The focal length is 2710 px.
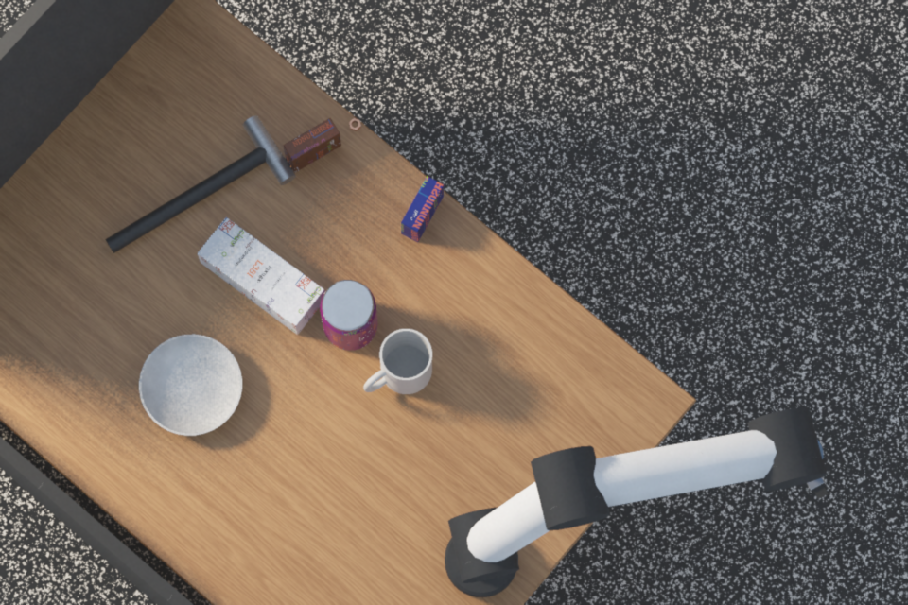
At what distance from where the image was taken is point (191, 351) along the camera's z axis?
400.0 cm

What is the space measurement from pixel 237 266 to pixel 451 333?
332mm

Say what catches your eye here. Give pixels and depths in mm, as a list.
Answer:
- hammer (211, 184): 4042 mm
- box (312, 145): 4009 mm

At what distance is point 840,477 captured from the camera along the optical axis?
482.2 centimetres

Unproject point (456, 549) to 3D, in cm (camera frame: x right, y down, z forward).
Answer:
(0.3, 34.3, 375.7)

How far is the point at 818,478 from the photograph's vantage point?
3.477 m

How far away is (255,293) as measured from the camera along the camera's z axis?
156.26 inches

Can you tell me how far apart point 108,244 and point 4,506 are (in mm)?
933

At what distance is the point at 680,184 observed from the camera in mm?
4935

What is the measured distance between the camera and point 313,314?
13.202 ft

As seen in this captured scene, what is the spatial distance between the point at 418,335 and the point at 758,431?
2.132ft

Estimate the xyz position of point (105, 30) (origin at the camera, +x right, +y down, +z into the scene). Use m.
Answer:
(-0.510, -0.398, 3.958)

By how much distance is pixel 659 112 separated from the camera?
4.964 meters

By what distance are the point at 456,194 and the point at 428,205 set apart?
3.077 ft

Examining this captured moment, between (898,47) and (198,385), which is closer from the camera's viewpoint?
(198,385)

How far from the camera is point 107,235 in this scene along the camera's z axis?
405.0 cm

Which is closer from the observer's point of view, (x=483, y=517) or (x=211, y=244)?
(x=483, y=517)

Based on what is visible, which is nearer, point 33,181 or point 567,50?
point 33,181
